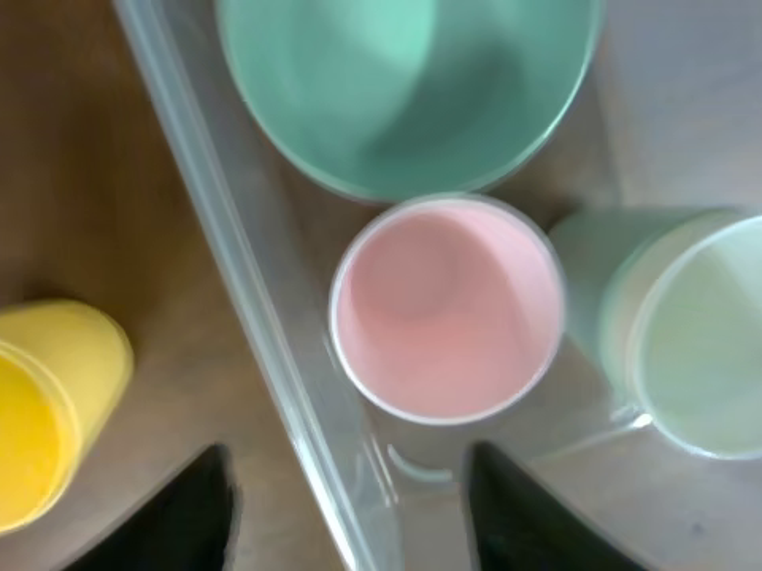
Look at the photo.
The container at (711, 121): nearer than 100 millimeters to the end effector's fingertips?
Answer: no
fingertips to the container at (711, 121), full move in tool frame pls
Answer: right 172 millimeters; up 36 millimeters; forward 186 millimeters
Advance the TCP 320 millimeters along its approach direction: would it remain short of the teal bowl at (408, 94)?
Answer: no
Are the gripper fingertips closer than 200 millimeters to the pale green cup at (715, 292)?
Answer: yes
